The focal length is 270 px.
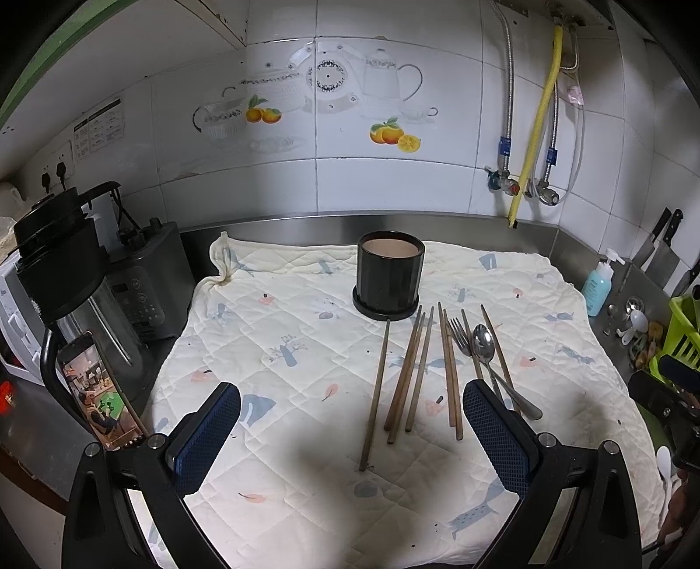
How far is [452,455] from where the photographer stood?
0.803 ft

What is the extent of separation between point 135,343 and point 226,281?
23.3cm

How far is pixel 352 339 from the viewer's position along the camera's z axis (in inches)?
15.36

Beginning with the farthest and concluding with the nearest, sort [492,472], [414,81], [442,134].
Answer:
1. [442,134]
2. [414,81]
3. [492,472]

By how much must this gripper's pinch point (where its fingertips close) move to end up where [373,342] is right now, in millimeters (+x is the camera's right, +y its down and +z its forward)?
(33, 20, 255)

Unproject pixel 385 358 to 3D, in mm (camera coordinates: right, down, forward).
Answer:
(48, 73, 362)

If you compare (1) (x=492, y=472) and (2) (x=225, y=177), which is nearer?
(1) (x=492, y=472)

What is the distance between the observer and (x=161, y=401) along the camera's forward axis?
0.281 metres

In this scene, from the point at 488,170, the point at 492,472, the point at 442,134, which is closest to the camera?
the point at 492,472

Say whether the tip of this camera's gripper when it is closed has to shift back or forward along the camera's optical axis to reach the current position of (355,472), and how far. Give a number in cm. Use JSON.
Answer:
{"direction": "forward", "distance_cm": 10.6}

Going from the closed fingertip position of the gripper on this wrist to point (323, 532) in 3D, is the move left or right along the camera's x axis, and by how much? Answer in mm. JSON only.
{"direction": "left", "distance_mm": 25}

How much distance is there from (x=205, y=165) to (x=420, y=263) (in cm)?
43.0

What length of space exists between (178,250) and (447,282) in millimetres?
513

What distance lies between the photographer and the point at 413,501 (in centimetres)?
20.7

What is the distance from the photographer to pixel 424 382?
328 millimetres

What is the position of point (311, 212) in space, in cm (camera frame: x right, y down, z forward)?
(-7.7, -18.0, 50.4)

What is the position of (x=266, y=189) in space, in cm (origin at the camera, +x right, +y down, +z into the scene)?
(-16.0, -21.9, 46.3)

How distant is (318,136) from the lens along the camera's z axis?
16.37 inches

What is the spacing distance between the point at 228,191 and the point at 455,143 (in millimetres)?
458

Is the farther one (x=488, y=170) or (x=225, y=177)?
(x=488, y=170)

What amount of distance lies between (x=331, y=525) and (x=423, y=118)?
62.0cm

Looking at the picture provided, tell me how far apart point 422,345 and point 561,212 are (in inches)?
23.70

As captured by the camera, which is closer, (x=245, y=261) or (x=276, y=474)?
(x=276, y=474)

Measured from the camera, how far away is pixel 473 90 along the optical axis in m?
0.369

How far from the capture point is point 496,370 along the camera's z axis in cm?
33.7

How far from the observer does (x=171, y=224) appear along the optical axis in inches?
14.97

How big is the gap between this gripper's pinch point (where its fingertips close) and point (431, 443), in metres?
0.196
